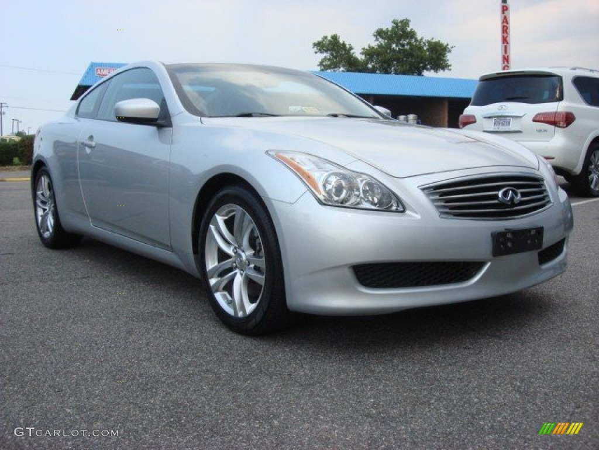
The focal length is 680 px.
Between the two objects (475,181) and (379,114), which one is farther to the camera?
(379,114)

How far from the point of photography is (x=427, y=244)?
282 cm

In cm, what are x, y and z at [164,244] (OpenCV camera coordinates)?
(-76, 11, 380)

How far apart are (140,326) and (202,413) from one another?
3.74 ft

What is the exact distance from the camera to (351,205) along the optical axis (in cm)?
281

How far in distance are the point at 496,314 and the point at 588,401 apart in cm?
108

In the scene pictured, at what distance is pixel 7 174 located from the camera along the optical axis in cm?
2183

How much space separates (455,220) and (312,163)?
0.66m

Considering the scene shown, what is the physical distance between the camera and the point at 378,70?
66375mm

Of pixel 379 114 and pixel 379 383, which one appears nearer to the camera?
pixel 379 383

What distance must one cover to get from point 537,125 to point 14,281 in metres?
6.50

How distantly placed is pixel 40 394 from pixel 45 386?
9cm

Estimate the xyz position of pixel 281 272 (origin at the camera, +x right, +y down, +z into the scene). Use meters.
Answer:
(-0.08, 0.21, 2.95)

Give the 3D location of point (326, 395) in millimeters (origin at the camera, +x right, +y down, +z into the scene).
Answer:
(101, 635, 2516)

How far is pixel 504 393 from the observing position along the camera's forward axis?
2479 millimetres

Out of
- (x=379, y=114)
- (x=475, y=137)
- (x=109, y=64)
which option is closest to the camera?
(x=475, y=137)

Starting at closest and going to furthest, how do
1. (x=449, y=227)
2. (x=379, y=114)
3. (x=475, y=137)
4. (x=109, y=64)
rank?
(x=449, y=227) < (x=475, y=137) < (x=379, y=114) < (x=109, y=64)

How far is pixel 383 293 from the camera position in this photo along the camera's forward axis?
9.35 feet

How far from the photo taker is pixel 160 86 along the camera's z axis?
4.14m

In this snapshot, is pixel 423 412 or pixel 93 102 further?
pixel 93 102

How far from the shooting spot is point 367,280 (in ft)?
9.36

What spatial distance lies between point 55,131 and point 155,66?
1448 millimetres

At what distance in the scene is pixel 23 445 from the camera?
7.12 ft
